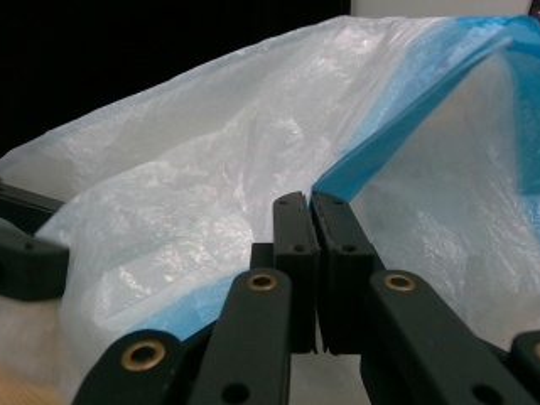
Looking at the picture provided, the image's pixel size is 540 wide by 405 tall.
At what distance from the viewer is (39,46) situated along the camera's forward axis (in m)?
0.97

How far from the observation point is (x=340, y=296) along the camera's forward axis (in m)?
0.08

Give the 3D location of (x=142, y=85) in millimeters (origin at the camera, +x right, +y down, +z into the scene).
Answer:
(-426, -393, 1231)

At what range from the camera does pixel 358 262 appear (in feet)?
0.25

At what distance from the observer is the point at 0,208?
16.0 centimetres

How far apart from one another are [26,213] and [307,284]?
0.467ft

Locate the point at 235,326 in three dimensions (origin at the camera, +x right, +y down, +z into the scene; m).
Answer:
(-0.005, 0.019, 0.057)

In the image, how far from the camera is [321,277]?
8.2 centimetres

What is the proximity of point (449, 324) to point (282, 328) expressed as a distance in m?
0.03

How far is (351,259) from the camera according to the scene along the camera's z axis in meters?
0.08

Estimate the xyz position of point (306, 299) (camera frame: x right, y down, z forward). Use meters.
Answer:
(0.008, 0.021, 0.078)

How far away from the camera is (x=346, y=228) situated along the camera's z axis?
0.09 meters

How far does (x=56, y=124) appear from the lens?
107.7 cm

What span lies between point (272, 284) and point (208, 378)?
25 millimetres

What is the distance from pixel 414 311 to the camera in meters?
0.06
